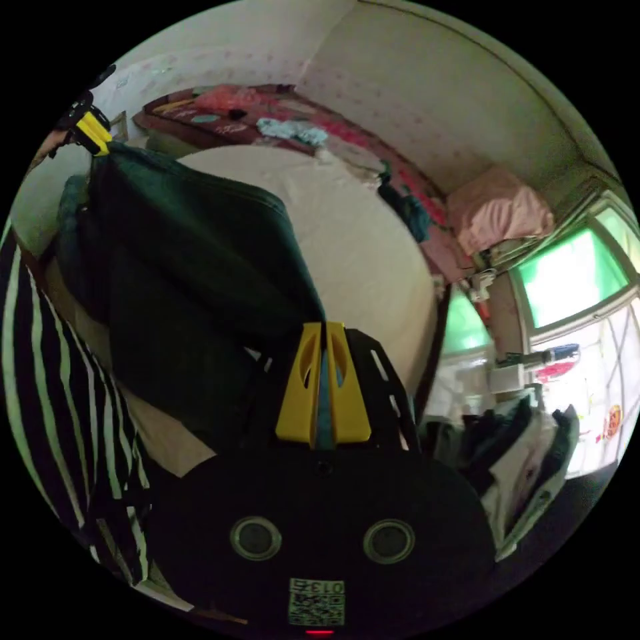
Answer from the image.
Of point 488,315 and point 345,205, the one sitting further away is point 488,315.
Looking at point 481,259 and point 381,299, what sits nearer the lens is point 381,299.
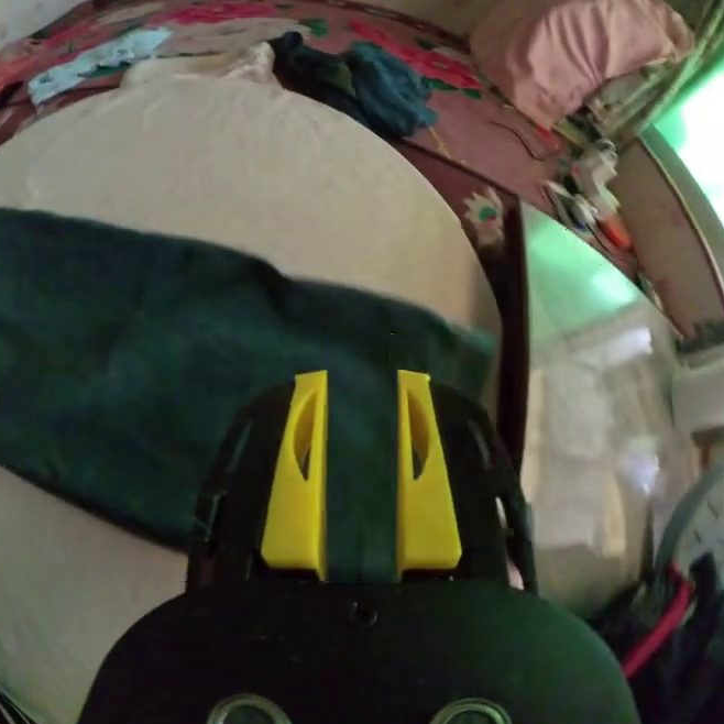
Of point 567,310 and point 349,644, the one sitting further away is point 567,310.
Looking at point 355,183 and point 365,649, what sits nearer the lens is point 365,649.
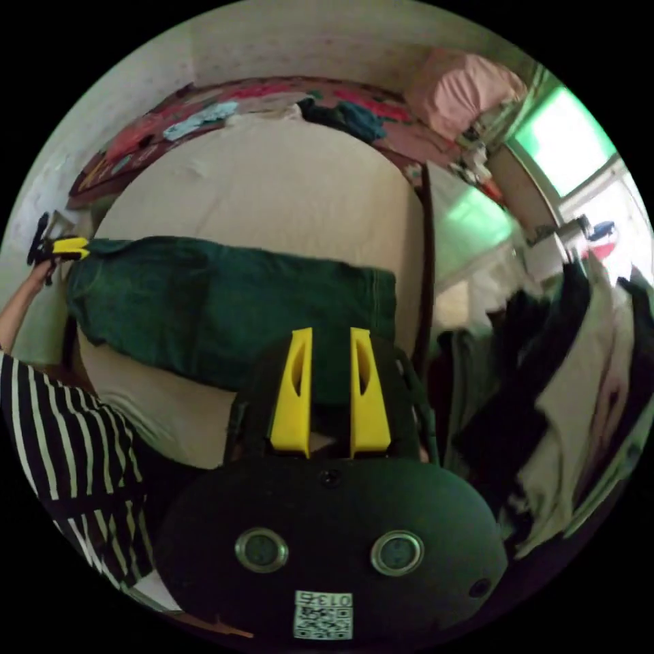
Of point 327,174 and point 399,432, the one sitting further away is point 327,174.
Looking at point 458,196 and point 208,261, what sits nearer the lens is point 208,261.
